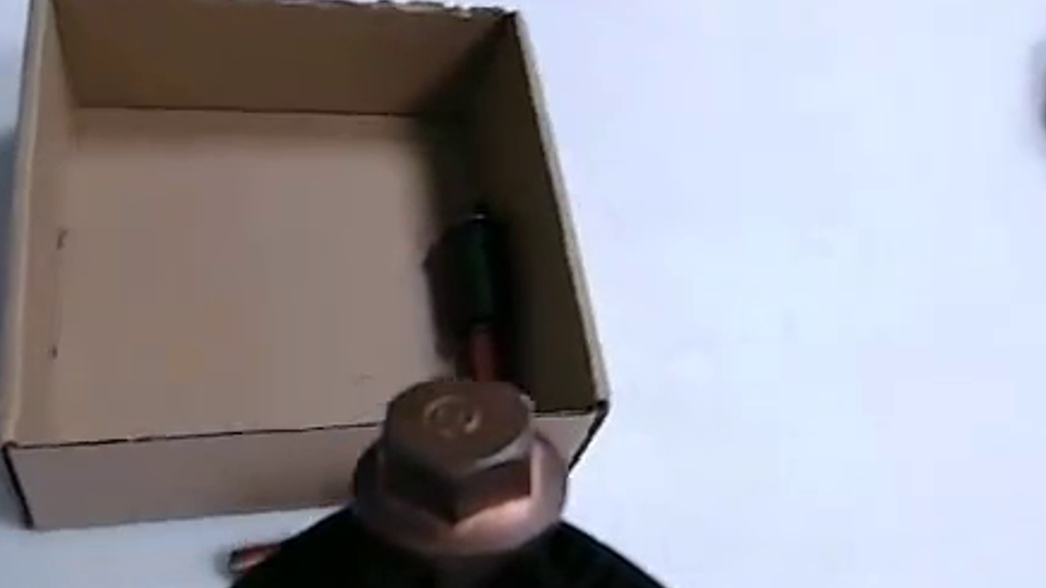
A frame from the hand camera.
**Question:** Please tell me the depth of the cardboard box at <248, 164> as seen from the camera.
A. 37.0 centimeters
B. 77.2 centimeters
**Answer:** A. 37.0 centimeters

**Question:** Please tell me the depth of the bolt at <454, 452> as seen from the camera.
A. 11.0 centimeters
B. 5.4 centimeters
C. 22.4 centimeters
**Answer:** A. 11.0 centimeters

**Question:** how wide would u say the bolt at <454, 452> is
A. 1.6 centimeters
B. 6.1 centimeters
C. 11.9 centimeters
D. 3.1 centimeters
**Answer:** A. 1.6 centimeters

